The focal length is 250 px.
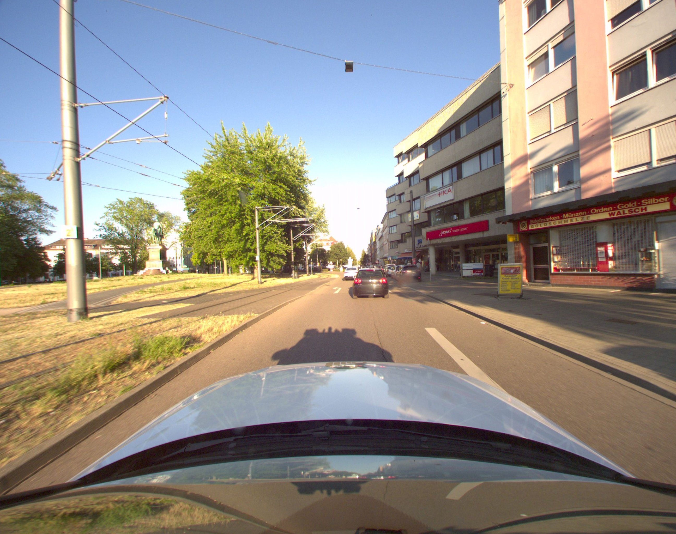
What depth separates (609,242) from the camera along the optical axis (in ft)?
35.6

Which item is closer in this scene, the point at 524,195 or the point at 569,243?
the point at 569,243

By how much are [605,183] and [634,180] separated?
877 mm

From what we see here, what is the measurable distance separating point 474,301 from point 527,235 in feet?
25.3

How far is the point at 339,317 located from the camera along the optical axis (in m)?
7.76

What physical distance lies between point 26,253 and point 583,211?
3112 inches

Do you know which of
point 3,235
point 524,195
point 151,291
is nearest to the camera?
point 524,195

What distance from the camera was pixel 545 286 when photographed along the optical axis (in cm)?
1310

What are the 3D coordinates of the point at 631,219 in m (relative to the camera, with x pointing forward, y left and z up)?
(10.21, -11.64, 1.84)

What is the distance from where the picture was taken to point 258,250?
91.5 feet

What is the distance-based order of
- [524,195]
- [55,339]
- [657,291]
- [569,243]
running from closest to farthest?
[55,339]
[657,291]
[569,243]
[524,195]

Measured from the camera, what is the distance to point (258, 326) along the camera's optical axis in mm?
6788

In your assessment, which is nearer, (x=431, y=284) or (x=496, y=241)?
(x=431, y=284)

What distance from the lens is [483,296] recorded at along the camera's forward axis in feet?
36.0

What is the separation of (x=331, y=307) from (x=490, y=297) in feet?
21.9

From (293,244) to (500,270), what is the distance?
2973cm

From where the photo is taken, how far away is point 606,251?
35.7 ft

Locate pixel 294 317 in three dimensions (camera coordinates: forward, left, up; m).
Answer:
(7.92, 1.52, -1.62)

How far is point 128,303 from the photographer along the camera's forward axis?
1324 centimetres

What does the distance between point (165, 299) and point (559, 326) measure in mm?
17516

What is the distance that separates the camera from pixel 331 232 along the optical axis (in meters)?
65.1

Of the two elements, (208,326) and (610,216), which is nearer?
(208,326)

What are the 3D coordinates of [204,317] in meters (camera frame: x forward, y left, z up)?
(8.24, 4.50, -1.66)
